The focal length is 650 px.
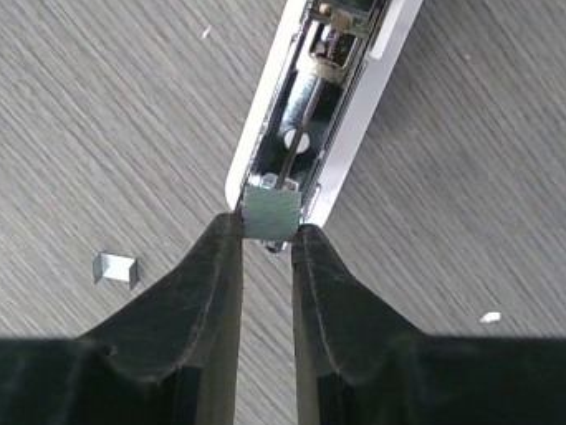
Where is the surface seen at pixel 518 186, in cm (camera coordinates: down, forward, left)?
(-0.7, 16.9, -6.1)

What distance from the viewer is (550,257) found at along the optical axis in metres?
0.177

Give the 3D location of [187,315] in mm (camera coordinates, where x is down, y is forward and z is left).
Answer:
(14, 90, 13)

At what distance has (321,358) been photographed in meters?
0.073

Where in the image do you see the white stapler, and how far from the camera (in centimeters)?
(368, 42), 13.1 centimeters

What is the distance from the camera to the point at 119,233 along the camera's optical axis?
206 millimetres

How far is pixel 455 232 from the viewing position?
17.9 cm

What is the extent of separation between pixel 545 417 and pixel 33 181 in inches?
7.66

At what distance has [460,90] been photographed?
160mm

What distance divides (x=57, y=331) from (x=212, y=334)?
0.167m

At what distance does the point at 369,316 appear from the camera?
0.090 m

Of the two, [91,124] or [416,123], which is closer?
[416,123]

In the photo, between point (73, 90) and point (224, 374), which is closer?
point (224, 374)

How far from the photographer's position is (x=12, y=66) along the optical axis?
18.5 cm

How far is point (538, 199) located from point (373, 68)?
0.060m

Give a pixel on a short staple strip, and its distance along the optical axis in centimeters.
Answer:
[272, 204], 13.8 centimeters

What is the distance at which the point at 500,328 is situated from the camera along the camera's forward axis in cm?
19.1

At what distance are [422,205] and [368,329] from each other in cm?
9.8

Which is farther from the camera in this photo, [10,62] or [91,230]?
[91,230]
